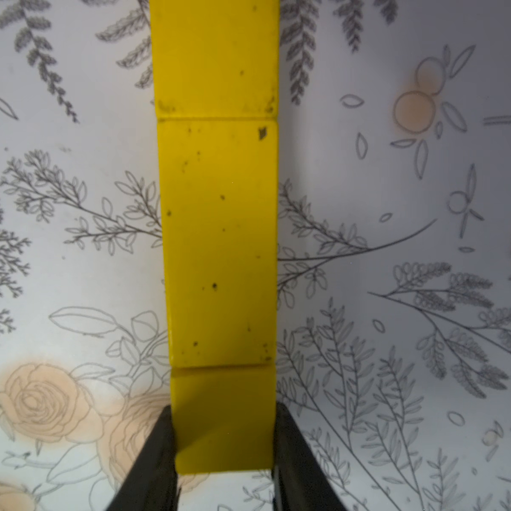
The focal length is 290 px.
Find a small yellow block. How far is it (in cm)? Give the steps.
Position in the image: (222, 398)
Edges: (222, 367), (226, 470)
Size in the image = √((226 - 222)² + (470 - 367)²) = 103 px
True size ≈ 3.0 cm
Depth = focal length · true size / size in the image = 290 · 3.0 / 103 = 8.4 cm
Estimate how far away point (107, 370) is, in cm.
9.6
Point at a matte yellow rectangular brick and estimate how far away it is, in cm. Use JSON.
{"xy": [213, 39], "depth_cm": 6.7}
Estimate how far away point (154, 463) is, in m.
0.071
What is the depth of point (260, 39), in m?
0.067
